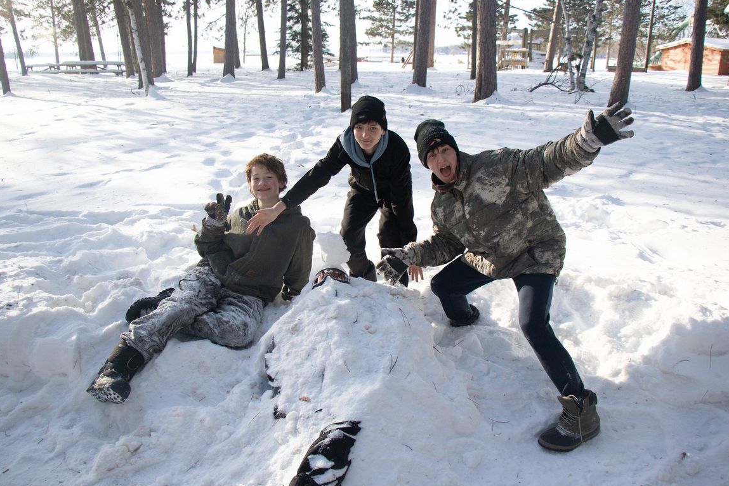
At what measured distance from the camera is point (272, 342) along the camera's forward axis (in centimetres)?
269

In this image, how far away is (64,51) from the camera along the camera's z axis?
73277 mm

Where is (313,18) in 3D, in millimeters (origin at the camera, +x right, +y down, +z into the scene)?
(-1398, -6102, 12208)

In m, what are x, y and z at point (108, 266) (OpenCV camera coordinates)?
(-2.19, 0.20, 3.87)

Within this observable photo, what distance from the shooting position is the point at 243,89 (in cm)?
1682

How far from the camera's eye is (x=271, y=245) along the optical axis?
10.5 feet

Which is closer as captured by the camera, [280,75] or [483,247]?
[483,247]

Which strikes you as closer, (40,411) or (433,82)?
(40,411)

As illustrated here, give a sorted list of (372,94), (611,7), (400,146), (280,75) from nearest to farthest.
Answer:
(400,146) → (372,94) → (280,75) → (611,7)

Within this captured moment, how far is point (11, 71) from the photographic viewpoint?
93.4 ft

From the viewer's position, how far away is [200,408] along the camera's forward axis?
95.3 inches

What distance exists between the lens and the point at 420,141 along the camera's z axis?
268 centimetres

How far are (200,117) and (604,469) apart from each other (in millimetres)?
10954

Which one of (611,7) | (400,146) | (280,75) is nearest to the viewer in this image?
(400,146)

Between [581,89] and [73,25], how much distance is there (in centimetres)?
2915

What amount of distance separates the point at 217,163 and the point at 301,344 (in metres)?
5.22

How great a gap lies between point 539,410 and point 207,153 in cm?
669

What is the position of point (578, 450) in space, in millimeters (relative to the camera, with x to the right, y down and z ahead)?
(1071, 1034, 2249)

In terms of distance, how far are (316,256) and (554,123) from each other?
286 inches

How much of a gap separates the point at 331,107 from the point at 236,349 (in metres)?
9.66

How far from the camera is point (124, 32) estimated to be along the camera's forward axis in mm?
19830

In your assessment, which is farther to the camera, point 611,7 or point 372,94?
point 611,7

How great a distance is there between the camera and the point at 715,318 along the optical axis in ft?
8.78
